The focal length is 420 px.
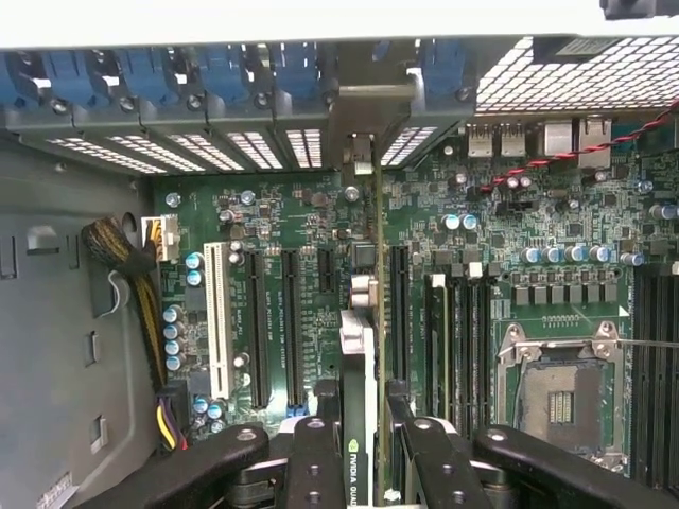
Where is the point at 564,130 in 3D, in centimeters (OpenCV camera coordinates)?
(11.4, -6.5, 20.9)

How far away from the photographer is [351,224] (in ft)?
0.781

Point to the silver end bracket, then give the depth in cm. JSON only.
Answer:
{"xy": [366, 111], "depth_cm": 13.0}

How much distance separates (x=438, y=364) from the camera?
0.789 ft

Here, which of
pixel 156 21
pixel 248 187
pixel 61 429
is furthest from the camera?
pixel 248 187

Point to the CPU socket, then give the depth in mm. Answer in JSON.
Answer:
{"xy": [557, 393], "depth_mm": 246}

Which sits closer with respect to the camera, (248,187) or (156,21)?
(156,21)

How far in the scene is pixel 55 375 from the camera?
157 millimetres

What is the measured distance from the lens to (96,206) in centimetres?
18.7

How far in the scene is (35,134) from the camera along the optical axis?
5.14 inches

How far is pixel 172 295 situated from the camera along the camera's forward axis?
0.236 metres

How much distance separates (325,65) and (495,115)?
11.4 centimetres

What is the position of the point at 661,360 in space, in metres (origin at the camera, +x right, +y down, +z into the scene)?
(0.192, 0.059, 0.245)

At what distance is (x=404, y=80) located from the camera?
0.392 ft

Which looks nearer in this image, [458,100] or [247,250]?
[458,100]

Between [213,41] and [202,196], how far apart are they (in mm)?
158

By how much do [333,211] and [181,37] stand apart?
0.156 meters

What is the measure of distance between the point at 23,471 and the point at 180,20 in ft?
0.495

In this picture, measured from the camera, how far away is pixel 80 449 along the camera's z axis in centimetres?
17.0

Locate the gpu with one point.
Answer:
(379, 266)
